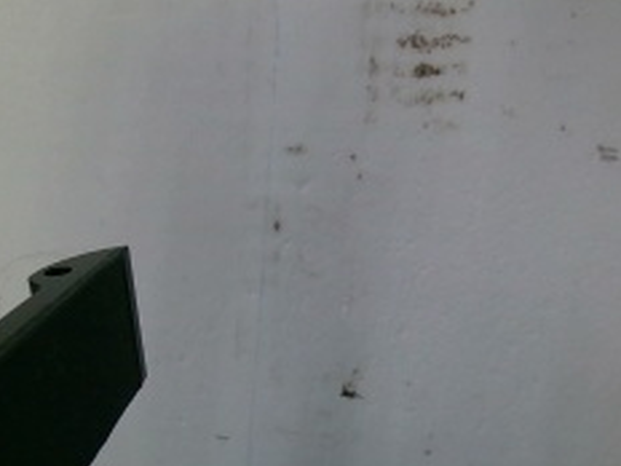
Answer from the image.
The depth of the spot at (84,97) is 0.246 m.
The estimated depth of the spot at (576,429) from the camera is 0.234 m.
The spot at (614,62) lies at roughly 0.223 m from the camera.
The distance between the lens and the spot at (199,432) is 0.251 m.
The distance between the lens and the spot at (30,111) is 0.249 m.
